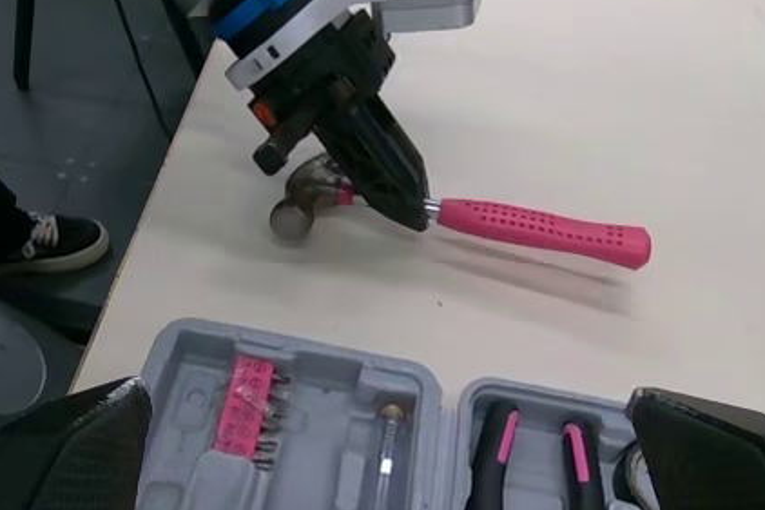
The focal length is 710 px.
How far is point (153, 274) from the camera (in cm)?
33.6
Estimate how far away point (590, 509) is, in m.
0.266
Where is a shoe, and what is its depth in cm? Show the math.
Location: (64, 242)
Edge pixels: (33, 213), (35, 272)
Size in pixels = √((35 - 33)² + (272 - 213)²) = 59 px
Physical size ≈ 9.5 cm
Depth = focal length × physical size / size in pixels = 710 × 9.5 / 59 = 114.3 cm
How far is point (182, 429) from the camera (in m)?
0.284
